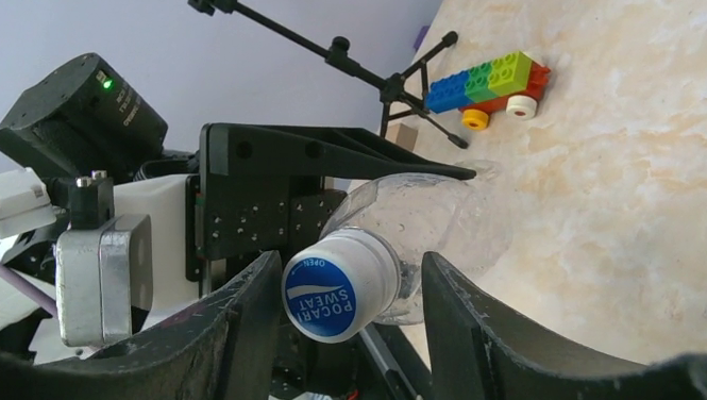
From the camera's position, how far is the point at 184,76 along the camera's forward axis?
2.161 feet

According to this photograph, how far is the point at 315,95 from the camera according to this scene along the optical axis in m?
0.731

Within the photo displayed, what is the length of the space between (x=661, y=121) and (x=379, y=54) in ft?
1.615

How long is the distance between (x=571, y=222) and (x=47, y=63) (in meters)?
0.651

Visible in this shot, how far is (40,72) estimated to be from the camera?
0.602 m

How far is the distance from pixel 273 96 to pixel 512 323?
0.666 meters

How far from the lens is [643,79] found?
13.84 inches

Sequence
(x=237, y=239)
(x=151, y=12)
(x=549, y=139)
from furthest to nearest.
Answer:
(x=151, y=12)
(x=549, y=139)
(x=237, y=239)

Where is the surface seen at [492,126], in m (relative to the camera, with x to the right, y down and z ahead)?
(0.150, -0.079, 0.488)

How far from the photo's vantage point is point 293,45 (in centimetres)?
69.5

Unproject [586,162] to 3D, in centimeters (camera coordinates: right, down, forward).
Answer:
(19.2, -3.1, 37.1)

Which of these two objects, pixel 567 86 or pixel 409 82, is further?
pixel 409 82

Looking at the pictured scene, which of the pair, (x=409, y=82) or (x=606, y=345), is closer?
(x=606, y=345)

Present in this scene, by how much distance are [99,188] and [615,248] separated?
32.5cm

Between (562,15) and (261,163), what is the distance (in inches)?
15.57

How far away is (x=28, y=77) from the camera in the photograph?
60.0 centimetres

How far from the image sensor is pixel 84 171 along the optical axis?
0.233m

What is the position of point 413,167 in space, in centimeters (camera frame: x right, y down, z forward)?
(2.9, -1.6, 22.0)

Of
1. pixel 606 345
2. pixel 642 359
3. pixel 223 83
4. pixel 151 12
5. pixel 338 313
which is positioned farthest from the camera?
pixel 223 83

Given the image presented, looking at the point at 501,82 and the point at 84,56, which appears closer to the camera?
the point at 84,56

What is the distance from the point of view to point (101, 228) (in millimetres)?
164

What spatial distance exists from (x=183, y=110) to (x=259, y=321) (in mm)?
630

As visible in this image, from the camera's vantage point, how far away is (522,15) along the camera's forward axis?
0.509 metres
